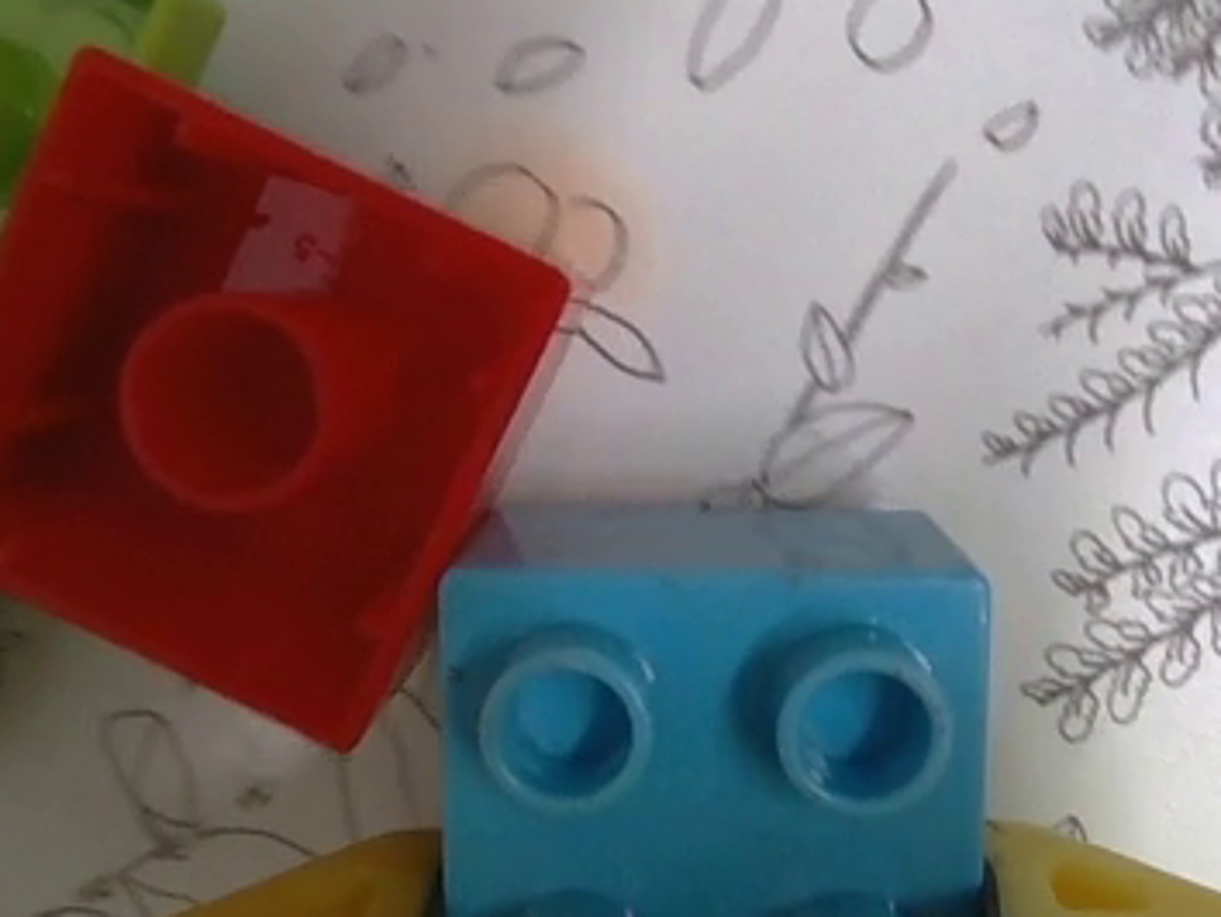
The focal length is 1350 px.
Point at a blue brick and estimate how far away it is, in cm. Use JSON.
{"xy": [719, 711], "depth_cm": 7.8}
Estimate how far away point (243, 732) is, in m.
0.10
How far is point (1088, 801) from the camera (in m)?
0.10
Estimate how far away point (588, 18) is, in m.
0.10
